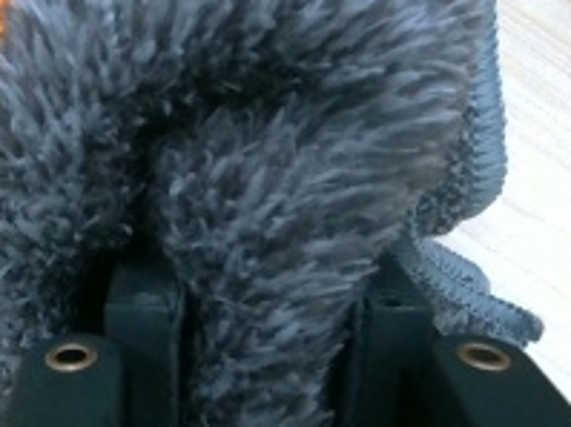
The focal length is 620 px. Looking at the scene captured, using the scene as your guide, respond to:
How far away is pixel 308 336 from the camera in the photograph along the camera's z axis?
77 mm

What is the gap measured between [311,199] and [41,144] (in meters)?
0.033

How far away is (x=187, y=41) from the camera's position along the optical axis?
6.7 cm

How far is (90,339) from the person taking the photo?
0.236ft

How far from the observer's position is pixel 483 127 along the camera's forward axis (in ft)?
0.367

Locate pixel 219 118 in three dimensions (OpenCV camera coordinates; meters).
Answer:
(-0.008, -0.011, 0.075)

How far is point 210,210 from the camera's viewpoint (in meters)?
0.074

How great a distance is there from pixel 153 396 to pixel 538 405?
1.66 inches

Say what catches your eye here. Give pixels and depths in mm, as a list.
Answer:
- grey cloth (253,90): 73 mm

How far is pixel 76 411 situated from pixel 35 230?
0.026 meters

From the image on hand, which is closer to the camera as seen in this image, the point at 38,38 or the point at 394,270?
the point at 38,38

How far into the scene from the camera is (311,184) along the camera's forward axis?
73 mm

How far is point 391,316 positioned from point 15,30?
0.056m

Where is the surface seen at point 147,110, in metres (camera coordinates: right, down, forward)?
(-0.016, -0.012, 0.072)

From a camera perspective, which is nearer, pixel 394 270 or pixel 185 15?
pixel 185 15

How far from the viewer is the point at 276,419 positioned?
0.257ft

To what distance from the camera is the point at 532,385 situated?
7.2 cm
